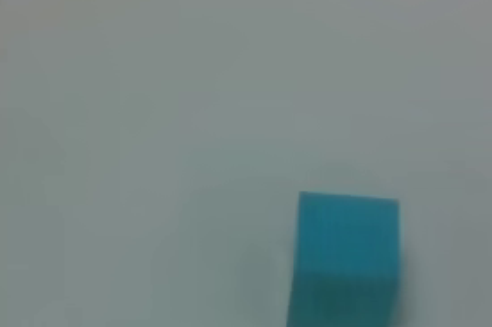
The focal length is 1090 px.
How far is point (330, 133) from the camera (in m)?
0.501
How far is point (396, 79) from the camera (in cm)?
52.4
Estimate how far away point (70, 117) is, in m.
0.507
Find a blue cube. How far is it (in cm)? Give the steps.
Position in the image: (344, 261)
Endpoints: (294, 260), (401, 270)
Span in the image = sqrt((401 - 294)**2 + (270 - 260)**2) = 107 px
True span ~ 3.9 cm
Distance = focal length * true span / span in the image = 1090 * 3.9 / 107 = 39.7 cm
